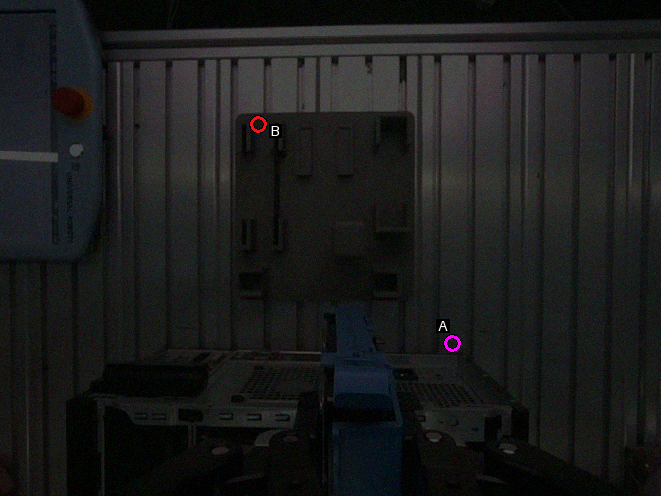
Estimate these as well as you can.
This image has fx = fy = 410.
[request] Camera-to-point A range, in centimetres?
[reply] 47.8
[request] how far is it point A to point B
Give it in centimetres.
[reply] 34.2
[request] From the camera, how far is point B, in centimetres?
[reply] 47.7
